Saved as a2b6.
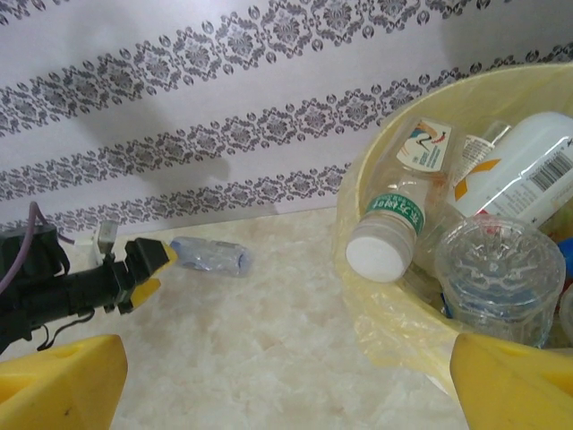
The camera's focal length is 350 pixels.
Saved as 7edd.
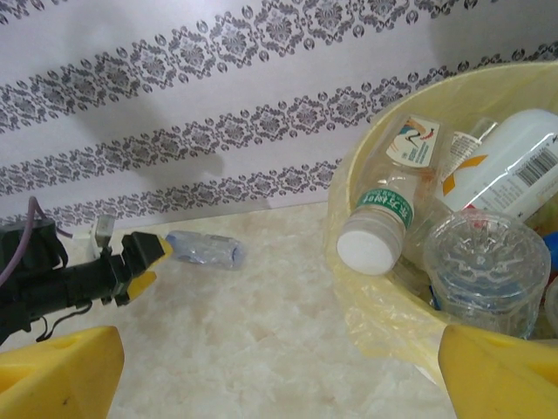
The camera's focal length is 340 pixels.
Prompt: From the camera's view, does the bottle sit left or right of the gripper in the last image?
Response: right

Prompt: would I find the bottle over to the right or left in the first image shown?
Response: right

